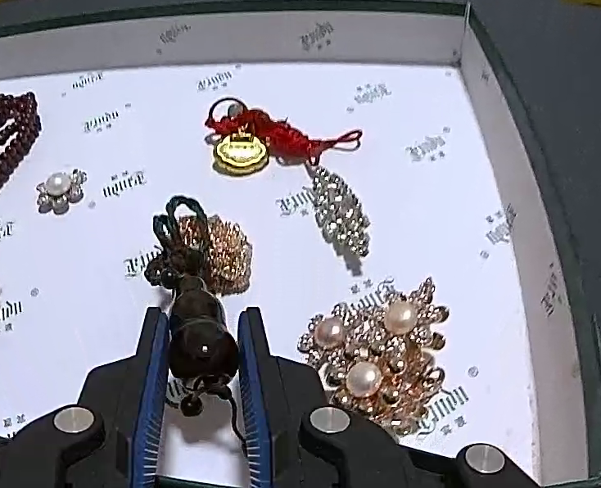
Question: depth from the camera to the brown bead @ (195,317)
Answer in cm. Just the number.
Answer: 12.1

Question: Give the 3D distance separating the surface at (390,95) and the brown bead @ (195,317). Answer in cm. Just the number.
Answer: 15.0

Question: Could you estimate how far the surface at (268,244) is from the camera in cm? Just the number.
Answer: 17.4

